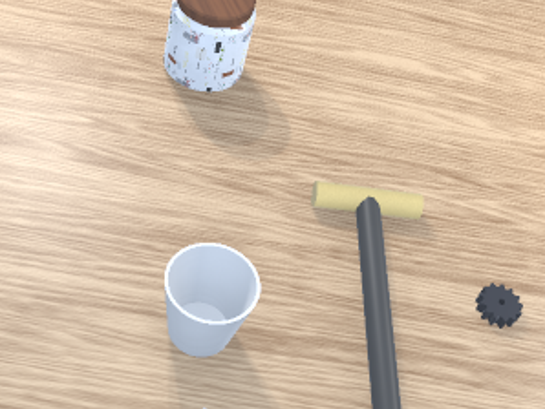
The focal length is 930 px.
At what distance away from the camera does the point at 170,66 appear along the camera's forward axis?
1008mm

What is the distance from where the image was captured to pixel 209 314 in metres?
0.840

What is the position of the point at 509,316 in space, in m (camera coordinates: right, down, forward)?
(0.225, 0.107, 0.899)

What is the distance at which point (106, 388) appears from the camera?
0.779m

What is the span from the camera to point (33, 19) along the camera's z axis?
1.036 meters

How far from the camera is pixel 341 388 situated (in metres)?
0.827

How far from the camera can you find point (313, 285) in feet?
2.919

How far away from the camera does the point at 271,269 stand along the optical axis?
89.1 centimetres

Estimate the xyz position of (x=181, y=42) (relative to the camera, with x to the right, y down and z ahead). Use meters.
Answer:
(-0.095, -0.169, 0.972)

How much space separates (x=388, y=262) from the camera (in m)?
0.927

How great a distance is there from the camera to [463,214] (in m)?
0.987

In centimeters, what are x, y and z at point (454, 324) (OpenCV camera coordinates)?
(17.3, 11.4, 89.6)
